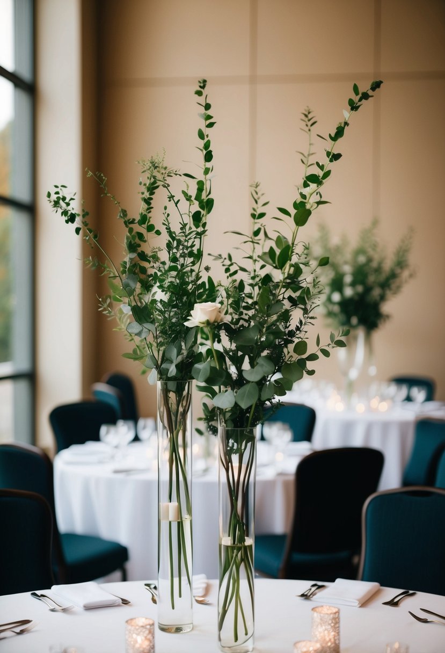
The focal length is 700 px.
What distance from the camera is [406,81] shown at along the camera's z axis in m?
7.21

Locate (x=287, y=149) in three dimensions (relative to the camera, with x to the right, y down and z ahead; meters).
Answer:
(0.68, -1.85, 7.35)

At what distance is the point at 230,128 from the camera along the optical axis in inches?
291

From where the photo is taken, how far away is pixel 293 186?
7543mm

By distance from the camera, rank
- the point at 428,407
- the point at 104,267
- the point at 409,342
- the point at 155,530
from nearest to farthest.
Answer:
the point at 104,267 < the point at 155,530 < the point at 428,407 < the point at 409,342

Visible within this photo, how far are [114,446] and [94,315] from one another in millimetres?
3474

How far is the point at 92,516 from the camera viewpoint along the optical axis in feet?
12.1

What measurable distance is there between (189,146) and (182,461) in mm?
6292

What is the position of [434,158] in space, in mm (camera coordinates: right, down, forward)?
(2173, -1725, 7215)

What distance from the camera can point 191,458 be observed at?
1615 mm

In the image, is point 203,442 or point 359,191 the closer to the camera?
point 203,442

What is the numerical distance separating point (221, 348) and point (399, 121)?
20.8ft

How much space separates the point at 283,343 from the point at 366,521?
3.46ft

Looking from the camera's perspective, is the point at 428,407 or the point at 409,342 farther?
the point at 409,342

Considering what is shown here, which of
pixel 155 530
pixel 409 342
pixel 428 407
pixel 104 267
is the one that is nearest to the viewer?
pixel 104 267

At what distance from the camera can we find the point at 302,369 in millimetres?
1548

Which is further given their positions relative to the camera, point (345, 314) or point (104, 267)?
point (345, 314)

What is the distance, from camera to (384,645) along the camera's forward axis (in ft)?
5.16

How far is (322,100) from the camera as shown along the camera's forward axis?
727 centimetres

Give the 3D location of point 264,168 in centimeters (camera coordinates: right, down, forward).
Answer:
(44, -166, 739)

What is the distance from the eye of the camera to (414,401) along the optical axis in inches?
257

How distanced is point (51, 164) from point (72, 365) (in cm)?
193

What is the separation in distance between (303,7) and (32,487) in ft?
19.3
